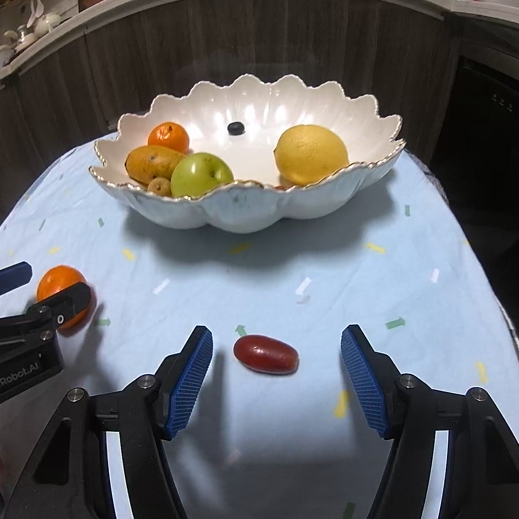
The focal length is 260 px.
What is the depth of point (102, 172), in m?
0.158
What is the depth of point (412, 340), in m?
0.135
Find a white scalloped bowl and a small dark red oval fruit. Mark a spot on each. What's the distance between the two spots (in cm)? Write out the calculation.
White scalloped bowl: pixel (247, 211), depth ≈ 13.7 cm
Small dark red oval fruit: pixel (266, 354), depth ≈ 12.4 cm
Gap in the image plane ≈ 7.3 cm
Depth gap = 13.7 − 12.4 = 1.3 cm
Total distance = √(gap in the image plane² + depth gap²) = √(7.3² + 1.3²) = 7.4 cm
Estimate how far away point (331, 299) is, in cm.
15.7
